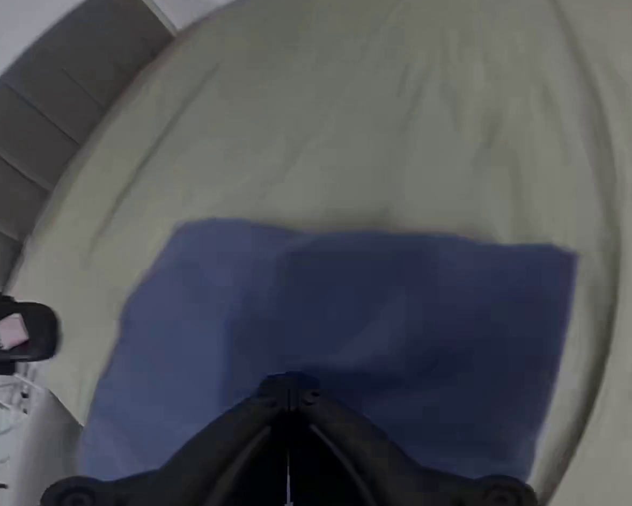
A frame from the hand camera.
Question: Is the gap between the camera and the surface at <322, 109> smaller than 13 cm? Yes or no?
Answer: No

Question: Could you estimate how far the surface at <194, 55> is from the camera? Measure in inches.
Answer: The depth is 19.8 in.

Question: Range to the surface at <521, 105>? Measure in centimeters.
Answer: Estimated at 16.2 cm.

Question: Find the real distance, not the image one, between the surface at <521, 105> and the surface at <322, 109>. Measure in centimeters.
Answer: They're about 15.4 cm apart.

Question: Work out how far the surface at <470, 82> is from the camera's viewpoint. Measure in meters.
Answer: It's about 0.187 m away.

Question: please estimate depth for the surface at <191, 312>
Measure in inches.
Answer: Approximately 7.1 in.

